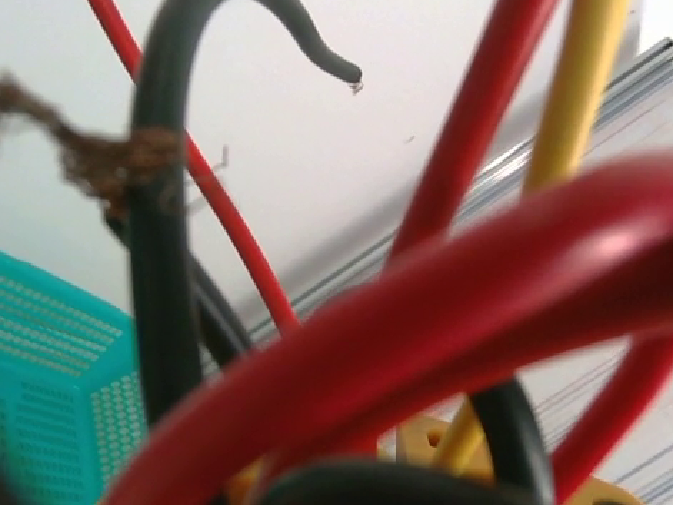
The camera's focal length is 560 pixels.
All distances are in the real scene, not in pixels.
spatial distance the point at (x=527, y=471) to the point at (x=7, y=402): 63.9 centimetres
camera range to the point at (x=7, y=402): 58.4 centimetres
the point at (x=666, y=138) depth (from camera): 79.0 centimetres
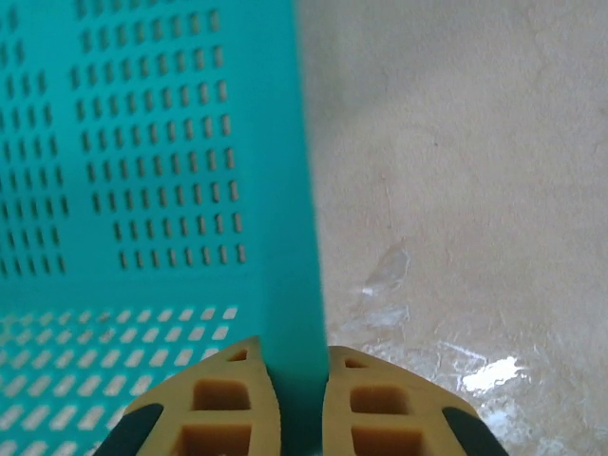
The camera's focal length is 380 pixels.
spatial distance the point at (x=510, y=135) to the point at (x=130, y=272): 17.6 centimetres
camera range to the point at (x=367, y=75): 16.2 centimetres
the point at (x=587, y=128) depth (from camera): 15.3 centimetres
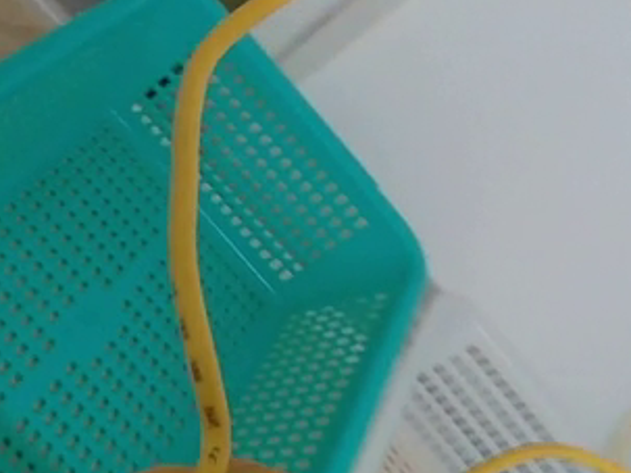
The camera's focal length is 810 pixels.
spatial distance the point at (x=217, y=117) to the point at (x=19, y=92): 18.4 centimetres
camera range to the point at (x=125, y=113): 54.8 centimetres
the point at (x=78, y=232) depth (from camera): 48.3 centimetres
